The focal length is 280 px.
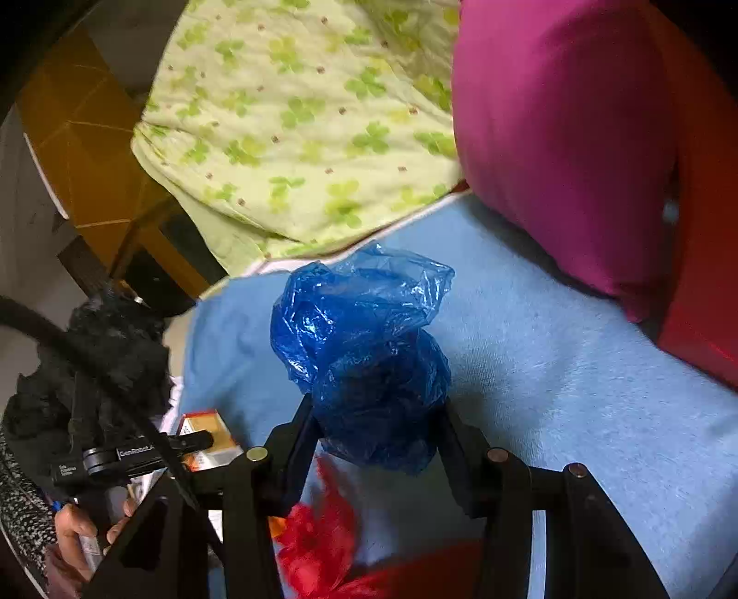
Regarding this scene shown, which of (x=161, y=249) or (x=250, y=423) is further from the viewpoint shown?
(x=161, y=249)

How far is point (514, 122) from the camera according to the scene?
6.07 inches

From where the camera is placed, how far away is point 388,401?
3.79 inches

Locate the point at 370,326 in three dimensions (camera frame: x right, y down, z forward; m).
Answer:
(-0.001, 0.001, 0.099)

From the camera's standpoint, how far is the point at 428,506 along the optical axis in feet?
0.477

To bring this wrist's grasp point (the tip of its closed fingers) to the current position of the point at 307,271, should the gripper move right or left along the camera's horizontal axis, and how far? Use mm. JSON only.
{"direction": "left", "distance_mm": 30}

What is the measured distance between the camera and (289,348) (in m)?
0.112

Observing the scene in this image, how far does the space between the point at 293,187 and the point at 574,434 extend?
0.714 metres

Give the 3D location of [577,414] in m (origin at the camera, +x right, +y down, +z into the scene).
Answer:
(0.124, 0.054, 0.133)

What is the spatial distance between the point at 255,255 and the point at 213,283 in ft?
0.651

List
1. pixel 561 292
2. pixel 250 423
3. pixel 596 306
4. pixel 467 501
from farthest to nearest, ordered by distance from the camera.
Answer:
pixel 250 423 → pixel 561 292 → pixel 596 306 → pixel 467 501

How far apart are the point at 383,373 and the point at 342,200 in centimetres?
57.6

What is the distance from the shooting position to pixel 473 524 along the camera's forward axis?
0.408 feet

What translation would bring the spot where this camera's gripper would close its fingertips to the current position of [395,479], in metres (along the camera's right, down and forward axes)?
(0.013, 0.067, 0.040)

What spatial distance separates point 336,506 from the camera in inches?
6.45

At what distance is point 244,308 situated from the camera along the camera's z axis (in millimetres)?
501

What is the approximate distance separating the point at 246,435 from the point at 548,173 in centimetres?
39.8

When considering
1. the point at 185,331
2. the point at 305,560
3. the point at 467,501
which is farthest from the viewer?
the point at 185,331

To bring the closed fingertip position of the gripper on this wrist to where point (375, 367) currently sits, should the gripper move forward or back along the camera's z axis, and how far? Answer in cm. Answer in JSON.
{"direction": "back", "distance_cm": 3.5}

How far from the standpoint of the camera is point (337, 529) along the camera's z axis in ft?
0.480

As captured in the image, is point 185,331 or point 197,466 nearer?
point 197,466

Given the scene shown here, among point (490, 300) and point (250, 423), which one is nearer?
point (490, 300)

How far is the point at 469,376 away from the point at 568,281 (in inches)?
4.86

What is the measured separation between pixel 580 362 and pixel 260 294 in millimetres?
506

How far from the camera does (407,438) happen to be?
102mm

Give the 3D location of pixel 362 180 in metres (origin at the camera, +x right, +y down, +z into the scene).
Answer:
(-0.023, -0.317, 0.569)

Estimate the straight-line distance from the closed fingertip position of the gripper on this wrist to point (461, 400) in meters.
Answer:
0.085
